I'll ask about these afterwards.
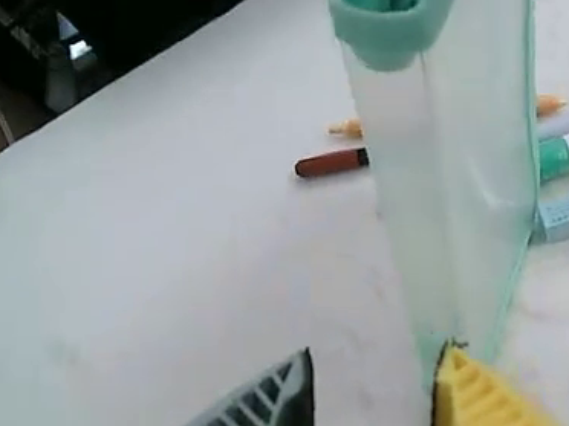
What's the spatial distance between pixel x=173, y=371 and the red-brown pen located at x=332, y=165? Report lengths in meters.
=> The distance is about 0.165 m.
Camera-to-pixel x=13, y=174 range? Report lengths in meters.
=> 0.619 m or so.
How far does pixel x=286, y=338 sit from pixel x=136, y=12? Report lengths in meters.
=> Around 0.436 m, point to point.
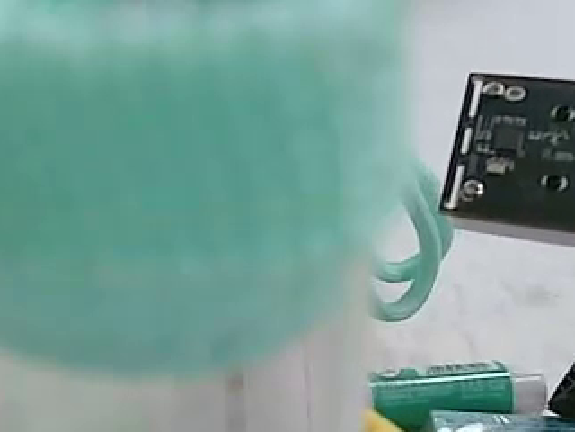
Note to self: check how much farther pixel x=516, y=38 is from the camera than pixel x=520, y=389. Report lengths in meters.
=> The gap is 0.199 m.
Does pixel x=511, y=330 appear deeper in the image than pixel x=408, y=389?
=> Yes
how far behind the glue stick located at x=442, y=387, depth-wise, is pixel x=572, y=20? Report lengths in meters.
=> My estimate is 0.224 m.
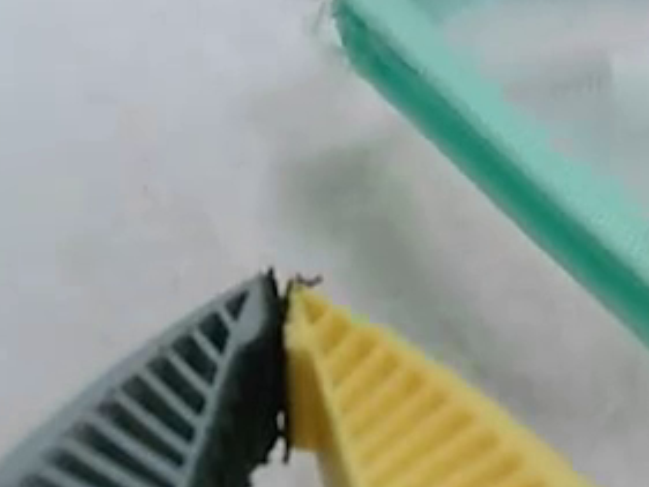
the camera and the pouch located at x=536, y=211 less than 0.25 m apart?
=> Yes
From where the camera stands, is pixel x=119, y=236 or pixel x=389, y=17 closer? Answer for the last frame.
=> Pixel x=389, y=17 is in front.
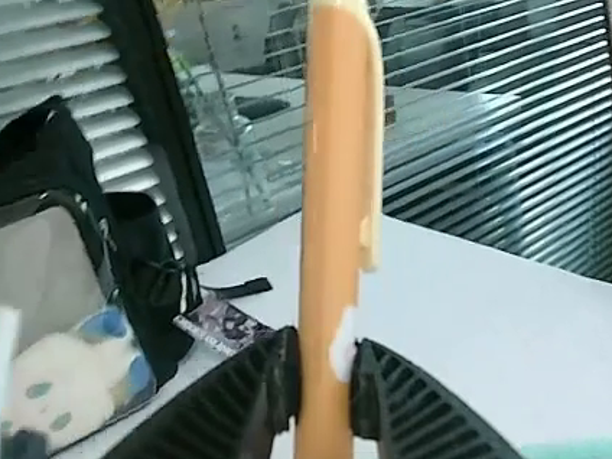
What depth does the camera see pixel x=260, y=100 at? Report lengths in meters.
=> The depth is 0.841 m.
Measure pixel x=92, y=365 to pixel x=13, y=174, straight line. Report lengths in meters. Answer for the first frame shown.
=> About 0.235 m.
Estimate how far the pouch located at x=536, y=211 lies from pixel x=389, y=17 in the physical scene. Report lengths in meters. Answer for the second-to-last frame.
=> Just about 0.061 m.
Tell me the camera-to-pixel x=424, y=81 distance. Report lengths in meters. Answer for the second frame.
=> About 0.443 m.
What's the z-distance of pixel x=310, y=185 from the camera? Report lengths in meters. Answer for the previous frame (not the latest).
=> Roughly 0.265 m.
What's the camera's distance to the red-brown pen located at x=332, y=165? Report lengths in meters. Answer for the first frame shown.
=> 0.456 m, roughly.
